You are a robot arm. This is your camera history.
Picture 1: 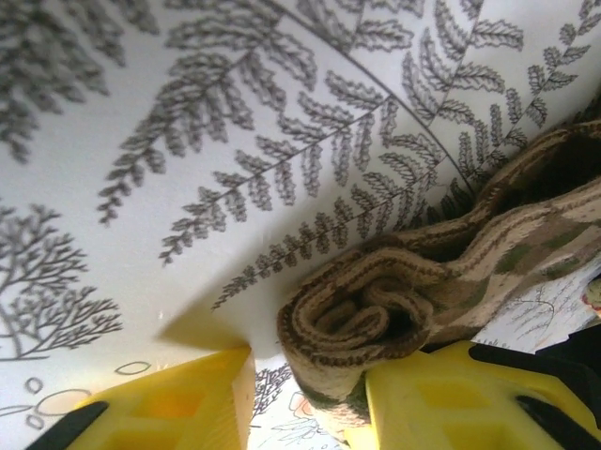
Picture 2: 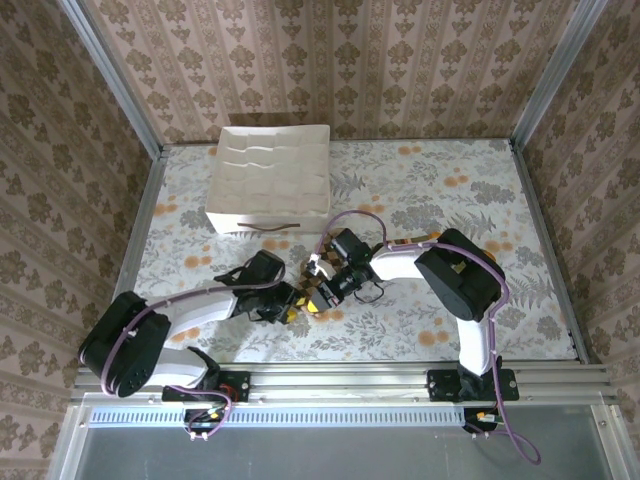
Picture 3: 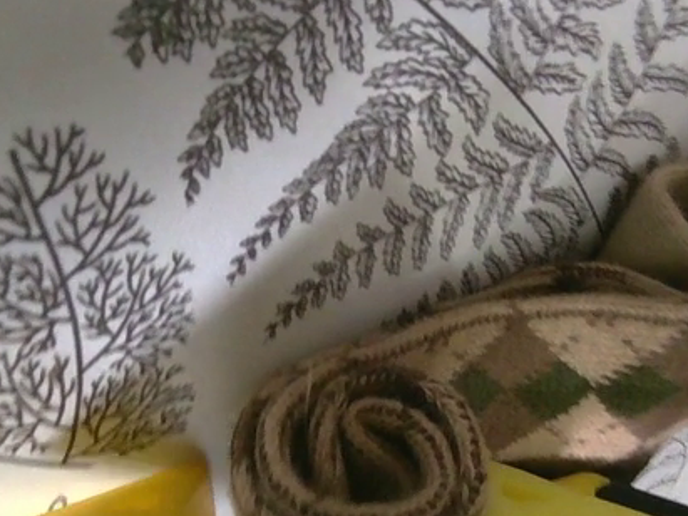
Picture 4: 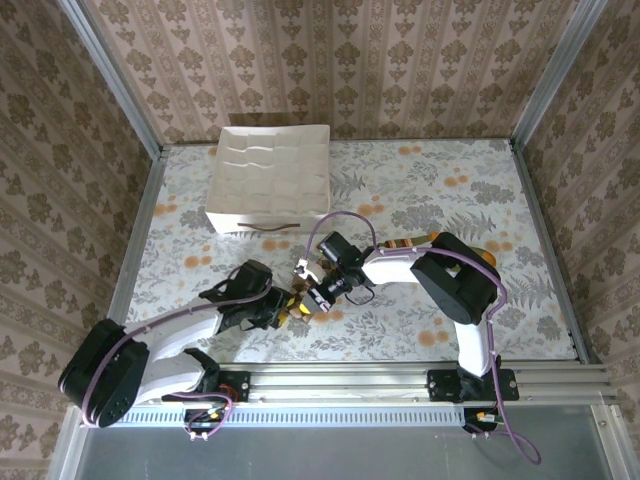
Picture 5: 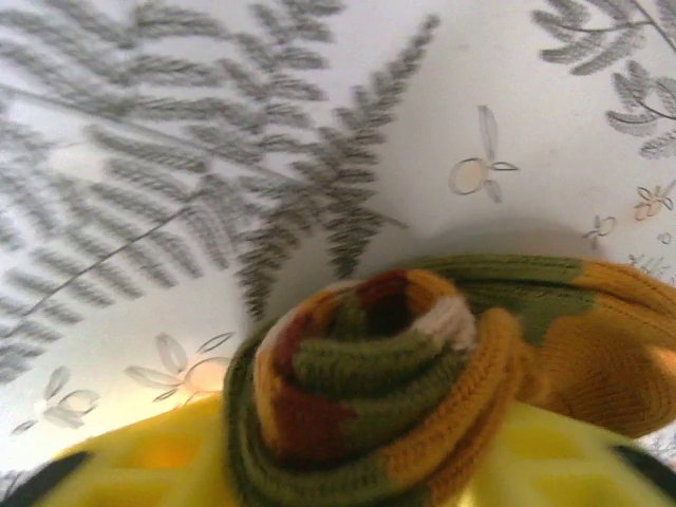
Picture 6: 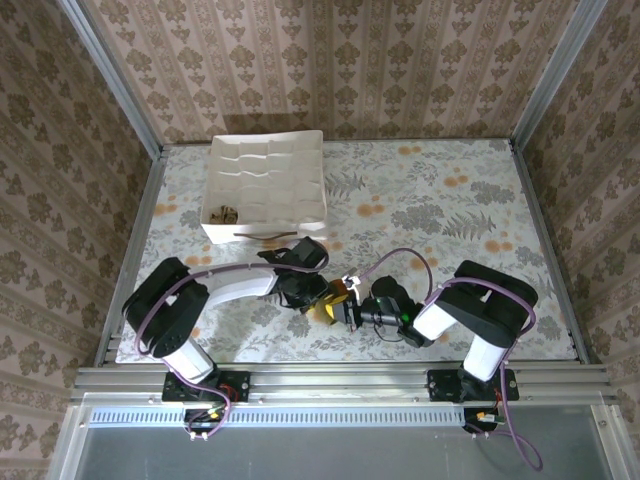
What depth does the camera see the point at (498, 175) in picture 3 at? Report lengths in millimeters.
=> 87
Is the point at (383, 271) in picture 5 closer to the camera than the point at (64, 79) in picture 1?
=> No.
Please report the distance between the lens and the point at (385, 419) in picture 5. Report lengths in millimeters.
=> 65
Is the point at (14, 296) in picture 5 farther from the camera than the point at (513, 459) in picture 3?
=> No.
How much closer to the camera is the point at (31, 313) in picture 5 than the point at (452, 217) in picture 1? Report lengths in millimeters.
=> 29
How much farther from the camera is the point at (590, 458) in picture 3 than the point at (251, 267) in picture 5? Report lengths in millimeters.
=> 45
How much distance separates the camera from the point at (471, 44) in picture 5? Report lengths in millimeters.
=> 69
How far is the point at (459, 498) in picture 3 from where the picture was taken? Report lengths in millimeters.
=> 77
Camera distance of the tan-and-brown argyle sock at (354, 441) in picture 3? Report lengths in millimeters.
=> 83
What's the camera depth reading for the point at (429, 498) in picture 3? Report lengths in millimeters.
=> 76
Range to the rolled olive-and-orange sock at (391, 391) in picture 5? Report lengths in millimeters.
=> 70
